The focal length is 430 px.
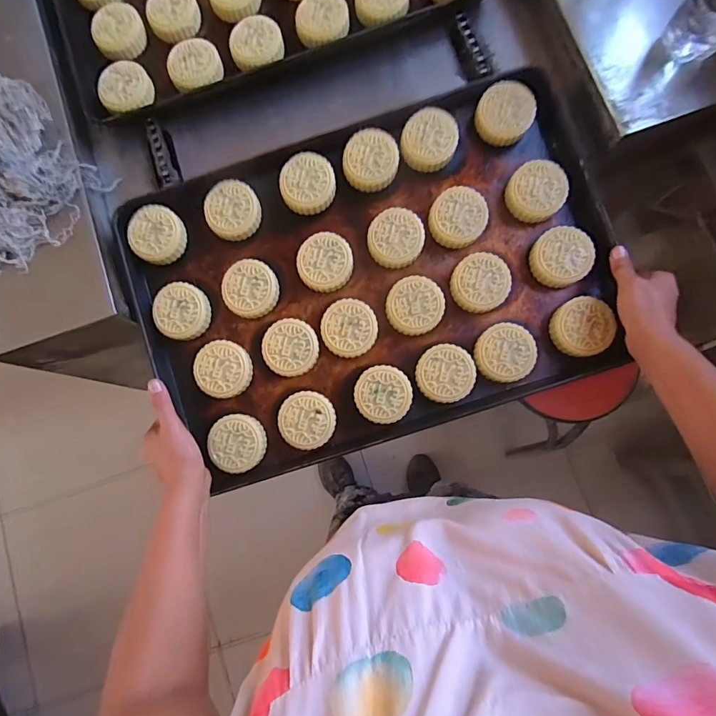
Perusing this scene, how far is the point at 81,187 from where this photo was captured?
558mm

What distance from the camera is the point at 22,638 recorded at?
1278mm

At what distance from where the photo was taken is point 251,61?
596mm

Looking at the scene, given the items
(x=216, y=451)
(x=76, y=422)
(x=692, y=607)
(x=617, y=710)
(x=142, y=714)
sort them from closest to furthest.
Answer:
(x=617, y=710)
(x=692, y=607)
(x=142, y=714)
(x=216, y=451)
(x=76, y=422)

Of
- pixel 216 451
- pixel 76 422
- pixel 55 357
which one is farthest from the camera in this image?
pixel 76 422

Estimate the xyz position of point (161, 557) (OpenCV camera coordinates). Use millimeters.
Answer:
(-192, 195, 401)

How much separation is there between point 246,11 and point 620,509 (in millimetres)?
1438

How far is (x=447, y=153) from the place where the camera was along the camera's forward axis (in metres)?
0.56

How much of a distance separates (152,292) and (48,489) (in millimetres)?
1228

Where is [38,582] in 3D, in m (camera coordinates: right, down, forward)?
(-1.043, 0.731, 1.320)

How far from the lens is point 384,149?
0.56 meters

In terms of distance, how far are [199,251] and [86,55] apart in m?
0.35

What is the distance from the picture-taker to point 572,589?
0.24m

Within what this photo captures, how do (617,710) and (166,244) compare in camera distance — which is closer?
(617,710)

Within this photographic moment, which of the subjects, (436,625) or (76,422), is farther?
(76,422)

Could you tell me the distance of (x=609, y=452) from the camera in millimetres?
1260

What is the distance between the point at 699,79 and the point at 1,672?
83.14 inches

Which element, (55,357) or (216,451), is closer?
(216,451)

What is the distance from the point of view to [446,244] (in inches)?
21.90

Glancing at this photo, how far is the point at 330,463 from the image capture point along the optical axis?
1283mm

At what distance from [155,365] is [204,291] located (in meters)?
0.12

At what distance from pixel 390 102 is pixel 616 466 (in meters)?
1.17

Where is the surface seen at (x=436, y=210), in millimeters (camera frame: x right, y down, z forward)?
(97, -185, 551)
